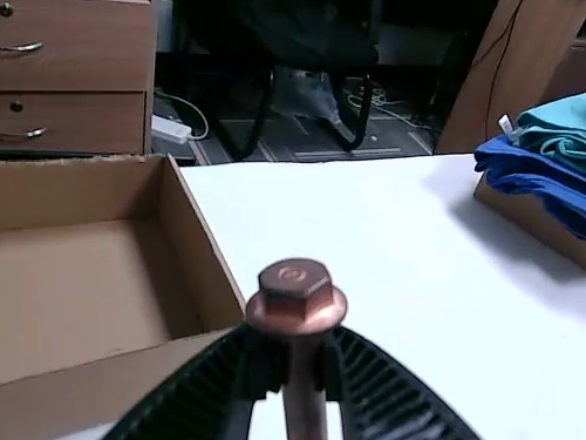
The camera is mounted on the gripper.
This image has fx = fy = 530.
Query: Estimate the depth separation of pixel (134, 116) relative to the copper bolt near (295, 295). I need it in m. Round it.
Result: 1.10
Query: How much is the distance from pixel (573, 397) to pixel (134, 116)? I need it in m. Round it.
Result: 1.08
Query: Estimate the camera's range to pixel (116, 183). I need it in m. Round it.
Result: 0.36
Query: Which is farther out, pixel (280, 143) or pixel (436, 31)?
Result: pixel (436, 31)
